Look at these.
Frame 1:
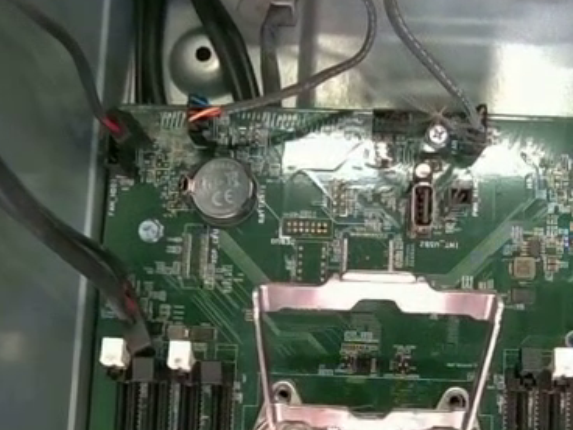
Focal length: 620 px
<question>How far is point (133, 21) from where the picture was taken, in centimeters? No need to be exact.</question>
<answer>Its depth is about 24 cm.</answer>
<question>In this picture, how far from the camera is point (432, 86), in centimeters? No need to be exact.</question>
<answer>Depth: 22 cm.</answer>
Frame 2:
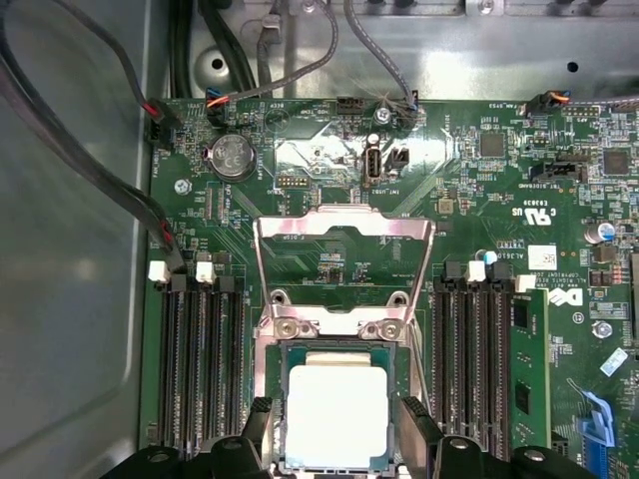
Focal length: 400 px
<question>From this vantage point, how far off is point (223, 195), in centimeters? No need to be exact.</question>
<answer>The depth is 19 cm.</answer>
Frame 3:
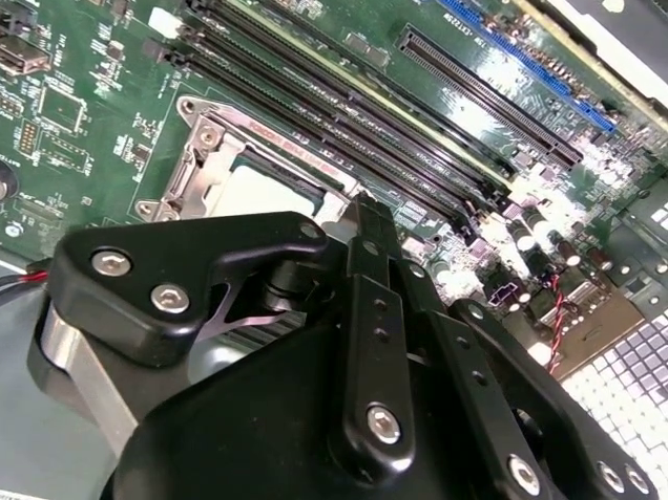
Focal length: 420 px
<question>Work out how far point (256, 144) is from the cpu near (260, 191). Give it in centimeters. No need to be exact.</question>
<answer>Just about 2 cm.</answer>
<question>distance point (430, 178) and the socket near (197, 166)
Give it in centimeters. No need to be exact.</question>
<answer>Straight line: 10 cm.</answer>
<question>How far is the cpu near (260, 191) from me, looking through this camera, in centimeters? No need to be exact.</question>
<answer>Approximately 18 cm.</answer>
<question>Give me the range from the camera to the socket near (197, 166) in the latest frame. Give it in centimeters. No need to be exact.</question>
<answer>About 18 cm.</answer>
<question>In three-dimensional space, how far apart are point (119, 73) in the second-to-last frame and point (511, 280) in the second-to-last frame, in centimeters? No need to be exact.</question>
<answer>Estimated: 19 cm.</answer>
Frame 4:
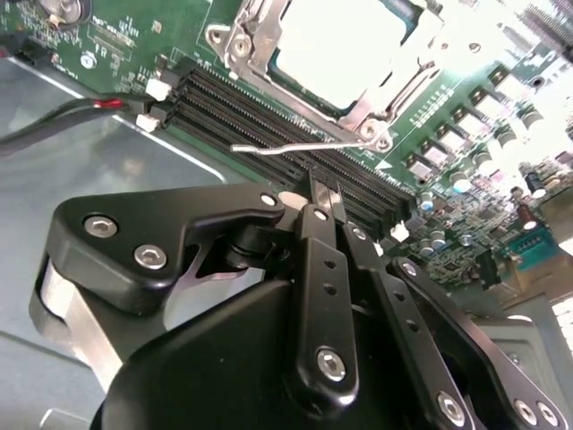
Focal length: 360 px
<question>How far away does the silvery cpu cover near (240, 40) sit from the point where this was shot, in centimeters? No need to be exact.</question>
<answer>Depth: 15 cm.</answer>
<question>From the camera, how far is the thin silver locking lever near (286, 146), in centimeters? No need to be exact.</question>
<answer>19 cm, roughly.</answer>
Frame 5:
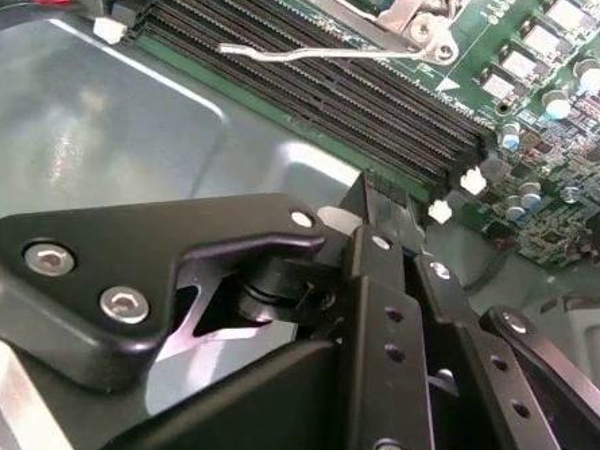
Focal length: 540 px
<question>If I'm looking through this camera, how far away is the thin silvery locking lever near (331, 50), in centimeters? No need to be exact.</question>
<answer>It's about 19 cm away.</answer>
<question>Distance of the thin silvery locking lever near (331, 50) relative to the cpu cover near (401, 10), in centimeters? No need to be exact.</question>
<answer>About 3 cm.</answer>
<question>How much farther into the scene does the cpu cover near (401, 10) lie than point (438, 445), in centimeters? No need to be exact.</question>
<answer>by 10 cm</answer>
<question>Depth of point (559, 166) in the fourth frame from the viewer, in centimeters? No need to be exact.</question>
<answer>About 17 cm.</answer>
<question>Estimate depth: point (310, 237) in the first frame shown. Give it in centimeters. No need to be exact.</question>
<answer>Its depth is about 20 cm.</answer>
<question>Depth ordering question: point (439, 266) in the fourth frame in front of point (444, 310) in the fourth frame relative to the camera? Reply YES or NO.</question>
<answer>NO</answer>
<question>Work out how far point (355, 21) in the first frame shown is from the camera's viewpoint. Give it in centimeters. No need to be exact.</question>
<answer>Maybe 23 cm.</answer>
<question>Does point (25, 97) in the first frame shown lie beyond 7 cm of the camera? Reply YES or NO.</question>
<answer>YES</answer>
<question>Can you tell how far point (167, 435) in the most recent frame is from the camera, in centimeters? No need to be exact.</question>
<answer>About 6 cm from the camera.</answer>
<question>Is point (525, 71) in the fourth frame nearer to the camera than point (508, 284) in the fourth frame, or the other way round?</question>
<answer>It looks like point (525, 71) in the fourth frame is nearer.</answer>
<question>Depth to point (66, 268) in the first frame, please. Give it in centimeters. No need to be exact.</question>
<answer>Depth: 19 cm.</answer>
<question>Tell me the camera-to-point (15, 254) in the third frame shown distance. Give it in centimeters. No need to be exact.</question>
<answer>It's 21 cm away.</answer>
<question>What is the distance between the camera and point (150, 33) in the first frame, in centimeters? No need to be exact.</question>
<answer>Estimated at 24 cm.</answer>
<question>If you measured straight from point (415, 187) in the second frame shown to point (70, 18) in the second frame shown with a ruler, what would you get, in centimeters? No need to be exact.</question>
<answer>My estimate is 15 cm.</answer>
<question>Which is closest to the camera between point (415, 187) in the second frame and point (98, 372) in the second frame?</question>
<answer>I'd say point (98, 372) in the second frame.</answer>
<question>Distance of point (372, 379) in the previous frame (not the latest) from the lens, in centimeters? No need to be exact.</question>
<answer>Roughly 8 cm from the viewpoint.</answer>
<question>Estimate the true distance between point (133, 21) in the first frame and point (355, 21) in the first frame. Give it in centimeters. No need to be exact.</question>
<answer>They're about 8 cm apart.</answer>
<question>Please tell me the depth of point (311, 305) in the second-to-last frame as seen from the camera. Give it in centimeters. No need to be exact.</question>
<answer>Looks like 8 cm.</answer>
